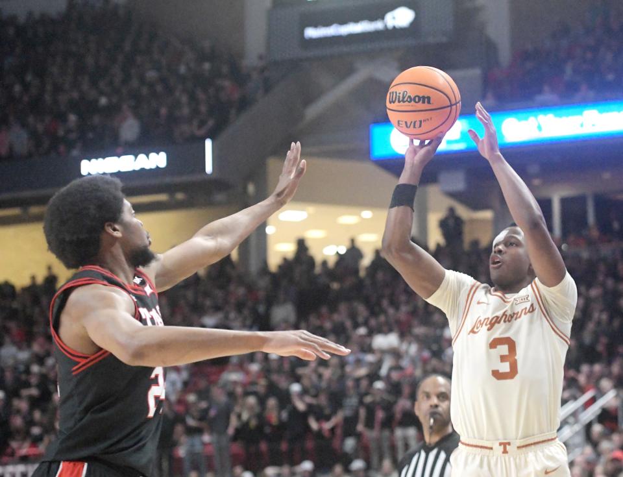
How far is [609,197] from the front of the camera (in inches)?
880

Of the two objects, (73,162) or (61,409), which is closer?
(61,409)

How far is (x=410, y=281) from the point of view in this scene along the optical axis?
488 cm

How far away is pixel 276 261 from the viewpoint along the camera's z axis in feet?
85.7

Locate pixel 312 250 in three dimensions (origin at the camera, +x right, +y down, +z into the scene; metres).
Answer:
(0.03, 0.36, 26.70)

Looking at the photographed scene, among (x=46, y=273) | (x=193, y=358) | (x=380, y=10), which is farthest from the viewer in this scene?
(x=46, y=273)

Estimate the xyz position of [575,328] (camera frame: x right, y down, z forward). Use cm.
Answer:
(445, 152, 1533)

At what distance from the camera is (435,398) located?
19.1 ft

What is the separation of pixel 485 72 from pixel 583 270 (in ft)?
18.7

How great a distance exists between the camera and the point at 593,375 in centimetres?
1306

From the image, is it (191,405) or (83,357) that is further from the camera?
(191,405)

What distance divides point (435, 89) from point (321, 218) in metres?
20.8

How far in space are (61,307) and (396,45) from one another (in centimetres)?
1839

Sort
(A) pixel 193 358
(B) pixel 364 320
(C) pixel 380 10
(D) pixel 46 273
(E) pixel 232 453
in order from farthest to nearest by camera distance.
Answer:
(D) pixel 46 273, (C) pixel 380 10, (B) pixel 364 320, (E) pixel 232 453, (A) pixel 193 358

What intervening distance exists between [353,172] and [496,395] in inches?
817

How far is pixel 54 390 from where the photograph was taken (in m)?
16.4

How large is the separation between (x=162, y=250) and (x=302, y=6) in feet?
24.9

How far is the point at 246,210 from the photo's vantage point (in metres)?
4.76

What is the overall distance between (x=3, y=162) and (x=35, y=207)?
3.28m

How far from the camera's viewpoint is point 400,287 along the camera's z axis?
59.9ft

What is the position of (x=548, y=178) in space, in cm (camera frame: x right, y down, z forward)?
(552, -139, 2119)

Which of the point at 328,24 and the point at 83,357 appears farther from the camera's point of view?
the point at 328,24

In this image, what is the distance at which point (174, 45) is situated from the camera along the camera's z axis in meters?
23.9
